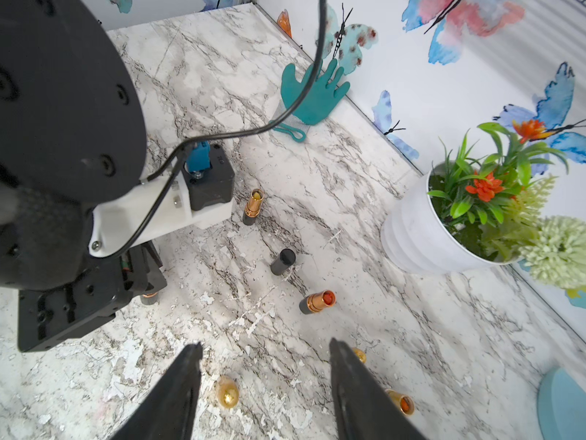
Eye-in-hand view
Input: Tell me the sideways distance I'd have to cover to line up with the white flower pot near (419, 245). Answer in mm. Return JSON. Use signs: + is right.
Output: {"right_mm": 194}
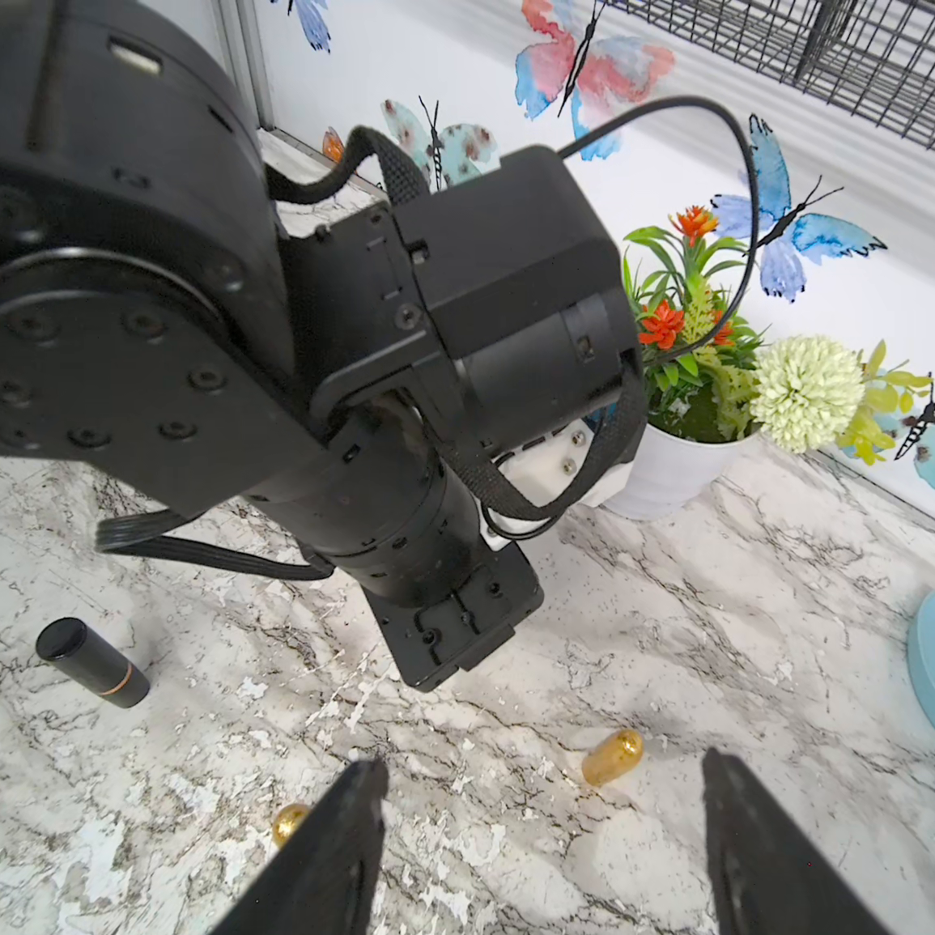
Input: Tell me the sideways distance I'd have to cover to line up with the white flower pot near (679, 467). Answer in mm. Return JSON. Use signs: + is right.
Output: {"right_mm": 96}
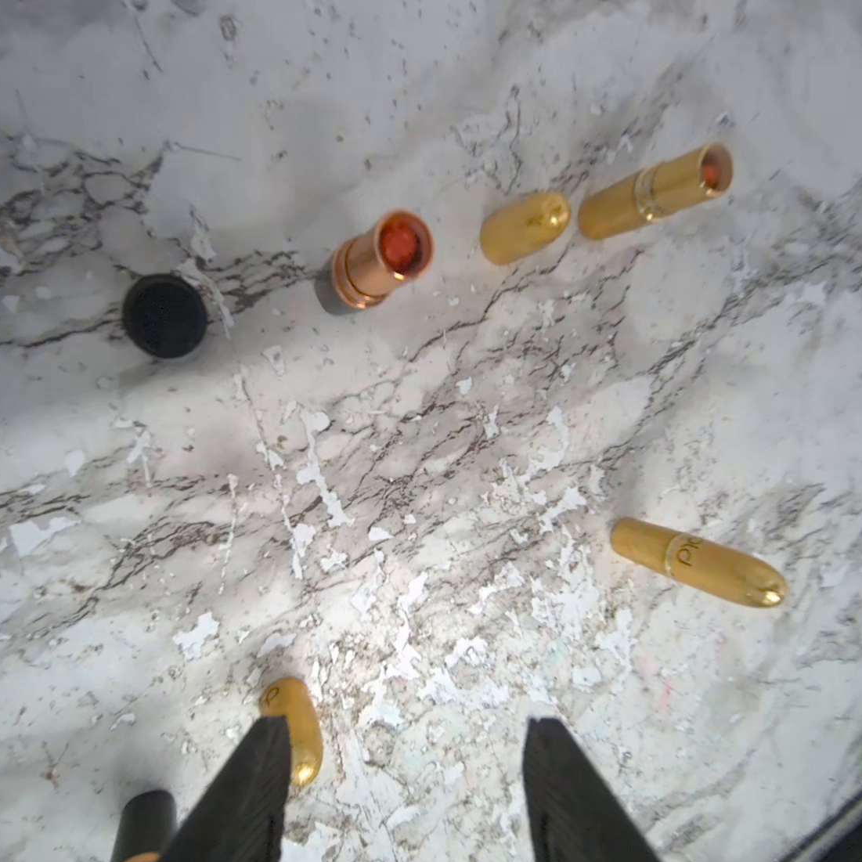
Input: Tell me the sideways distance I'd have to cover to line up with the black cap near (157, 332). Answer in mm. Return JSON. Use signs: + is right.
Output: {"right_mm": -60}
